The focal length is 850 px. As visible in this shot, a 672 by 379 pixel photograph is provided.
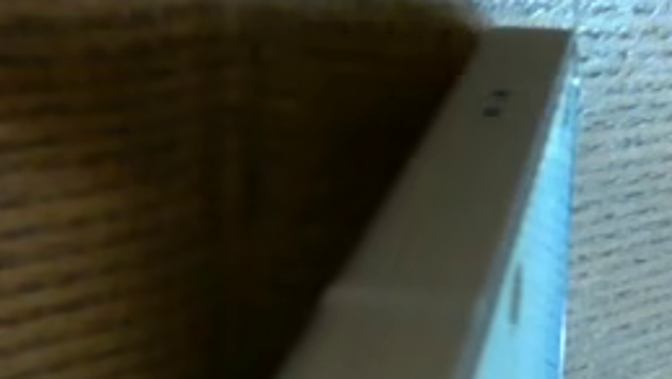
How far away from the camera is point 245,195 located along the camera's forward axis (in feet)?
0.237

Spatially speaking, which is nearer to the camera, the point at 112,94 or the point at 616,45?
the point at 112,94

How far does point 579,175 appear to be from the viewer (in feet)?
0.295

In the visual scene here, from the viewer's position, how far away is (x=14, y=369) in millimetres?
69

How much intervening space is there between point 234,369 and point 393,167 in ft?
0.077

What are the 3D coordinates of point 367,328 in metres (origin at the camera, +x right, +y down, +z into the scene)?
(0.002, 0.011, 0.064)

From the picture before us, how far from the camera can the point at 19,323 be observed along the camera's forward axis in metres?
0.068

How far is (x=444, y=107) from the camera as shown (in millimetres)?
76

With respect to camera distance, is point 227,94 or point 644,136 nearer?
point 227,94

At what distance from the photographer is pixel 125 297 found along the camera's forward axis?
0.232 ft

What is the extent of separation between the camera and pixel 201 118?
68 mm

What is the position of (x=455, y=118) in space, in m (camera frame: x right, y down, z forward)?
(0.010, -0.006, 0.074)

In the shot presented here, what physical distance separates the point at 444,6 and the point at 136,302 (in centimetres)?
3.6

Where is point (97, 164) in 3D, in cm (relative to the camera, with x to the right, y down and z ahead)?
(-1.7, -0.2, 6.6)

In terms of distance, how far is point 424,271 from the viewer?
2.58 inches

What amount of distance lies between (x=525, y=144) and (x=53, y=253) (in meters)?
0.038

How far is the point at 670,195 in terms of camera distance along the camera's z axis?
0.324 feet

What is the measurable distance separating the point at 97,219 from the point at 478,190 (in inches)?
1.17

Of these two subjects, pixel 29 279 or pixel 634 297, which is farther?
pixel 634 297

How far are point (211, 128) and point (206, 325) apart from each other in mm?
18
